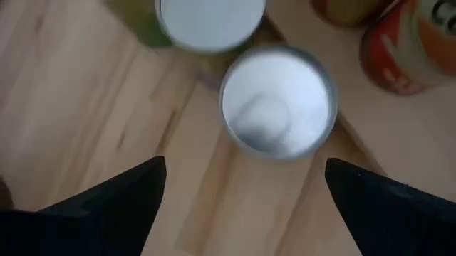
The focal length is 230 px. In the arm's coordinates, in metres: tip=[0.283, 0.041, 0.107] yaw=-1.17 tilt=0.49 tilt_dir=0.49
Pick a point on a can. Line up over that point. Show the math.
Can: at (279, 92)
Going straight down, the gripper lands at: (246, 166)
Error right in the image ≈ 0.017 m
Error up in the image ≈ 0.042 m
Image right, in the arm's axes = (cos(yaw), sin(yaw)) = (cos(-1.17), sin(-1.17)) = (0.390, -0.921)
Image up, in the arm's axes = (-sin(yaw), cos(yaw)) = (0.921, 0.390)
Move = error right * image right + error up * image up = 0.017 * (0.390, -0.921) + 0.042 * (0.921, 0.390) = (0.045, 0.001) m
Goal = tip + move = (0.283, 0.041) + (0.045, 0.001) = (0.328, 0.042) m
Length of the move = sqrt(0.045^2 + 0.001^2) = 0.045 m
Lined up to begin with (within 0.02 m)? 0.045 >= 0.02, so no
